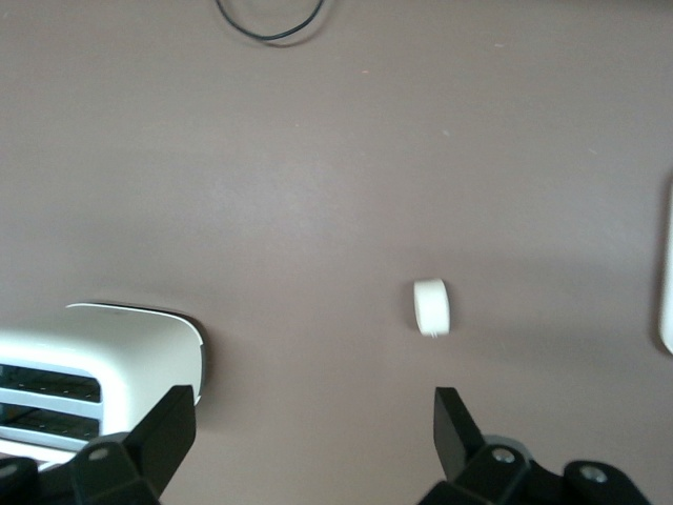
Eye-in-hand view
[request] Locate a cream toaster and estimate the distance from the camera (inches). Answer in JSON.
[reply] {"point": [96, 359], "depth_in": 16}
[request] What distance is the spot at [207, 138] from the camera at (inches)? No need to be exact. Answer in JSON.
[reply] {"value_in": 21}
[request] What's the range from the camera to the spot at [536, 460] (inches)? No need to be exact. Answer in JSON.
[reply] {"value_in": 19}
